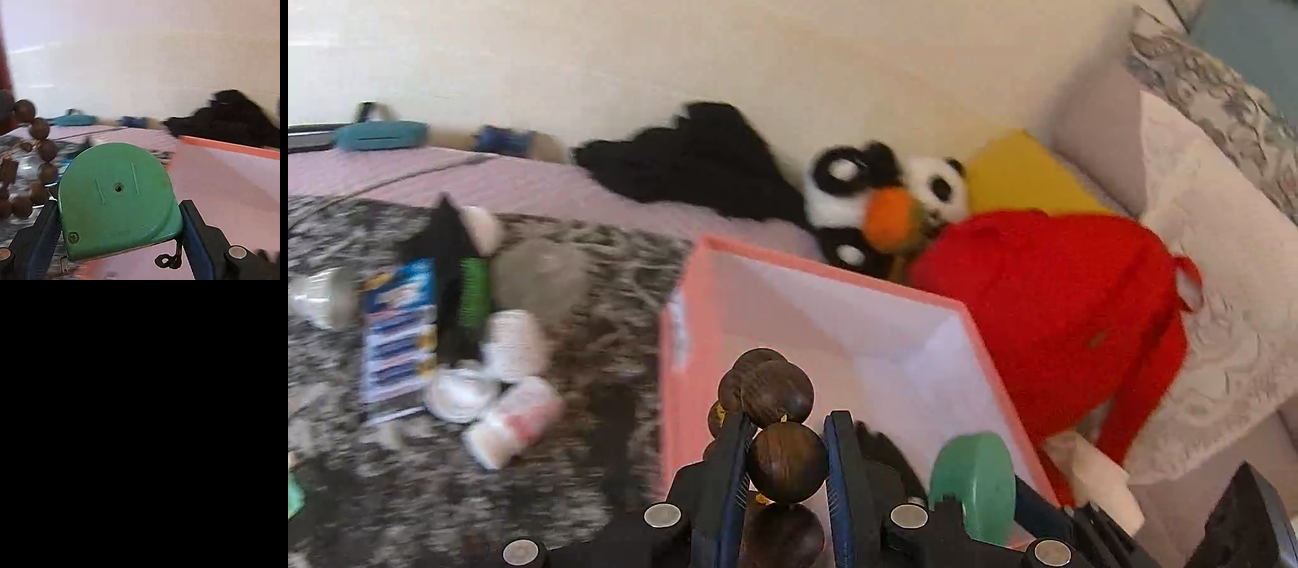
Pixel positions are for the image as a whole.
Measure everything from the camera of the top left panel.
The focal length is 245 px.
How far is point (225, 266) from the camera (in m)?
0.07
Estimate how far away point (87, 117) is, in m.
0.90
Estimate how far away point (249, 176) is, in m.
0.40
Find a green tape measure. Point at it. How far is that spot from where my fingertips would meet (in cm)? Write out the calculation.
Where the fingertips would meet: pixel (121, 211), depth ~ 12.9 cm
Green tape measure: pixel (119, 194), depth ~ 10.6 cm
Ahead = object depth - fingertip depth = 10.6 - 12.9 = -2.3 cm
Right of the fingertips ~ -0.1 cm
Down from the fingertips ~ -1.4 cm
Straight-line distance = sqrt(ahead**2 + right**2 + down**2) = sqrt((-2.3)**2 + (-0.1)**2 + (-1.4)**2) = 2.7 cm
